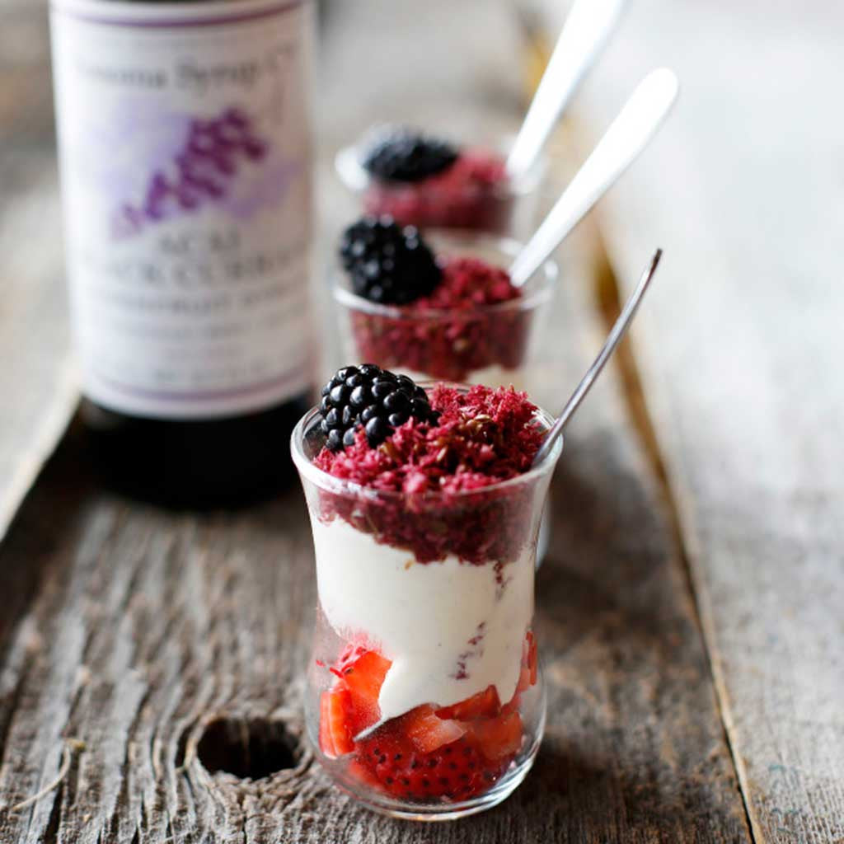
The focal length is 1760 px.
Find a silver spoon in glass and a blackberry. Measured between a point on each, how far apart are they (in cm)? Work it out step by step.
Silver spoon in glass: at (601, 169), depth ≈ 41.0 cm
Blackberry: at (370, 405), depth ≈ 39.2 cm
Difference in the image plane ≈ 7.7 cm
Depth difference = 41.0 - 39.2 = 1.8 cm
Total distance = √(difference in the image plane² + depth difference²) = √(7.7² + 1.8²) = 7.9 cm
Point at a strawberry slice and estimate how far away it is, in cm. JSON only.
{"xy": [364, 689], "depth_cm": 39.8}
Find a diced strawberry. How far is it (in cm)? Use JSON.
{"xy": [429, 768], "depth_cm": 39.3}
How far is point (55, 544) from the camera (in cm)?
51.5
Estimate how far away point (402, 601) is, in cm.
38.8
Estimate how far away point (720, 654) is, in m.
0.464
